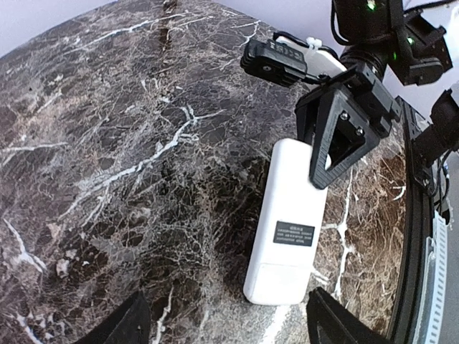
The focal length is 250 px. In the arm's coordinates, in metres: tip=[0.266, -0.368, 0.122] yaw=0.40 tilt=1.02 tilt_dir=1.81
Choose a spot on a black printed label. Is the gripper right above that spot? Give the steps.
Black printed label: at (289, 233)
Where the gripper would land: (194, 309)
Error right in the picture ~ 0.065 m
Error up in the picture ~ 0.055 m
Picture right, in the arm's axes = (cos(yaw), sin(yaw)) = (cos(0.40), sin(0.40)) = (0.921, 0.389)
Picture up, in the arm's axes = (-sin(yaw), cos(yaw)) = (-0.389, 0.921)
Move = error right * picture right + error up * picture up = 0.065 * (0.921, 0.389) + 0.055 * (-0.389, 0.921) = (0.038, 0.076) m
Goal = tip + move = (0.266, -0.368) + (0.038, 0.076) = (0.304, -0.292) m
Length of the move = sqrt(0.038**2 + 0.076**2) = 0.085 m
Lined up (within 0.02 m)? 0.085 >= 0.02, so no
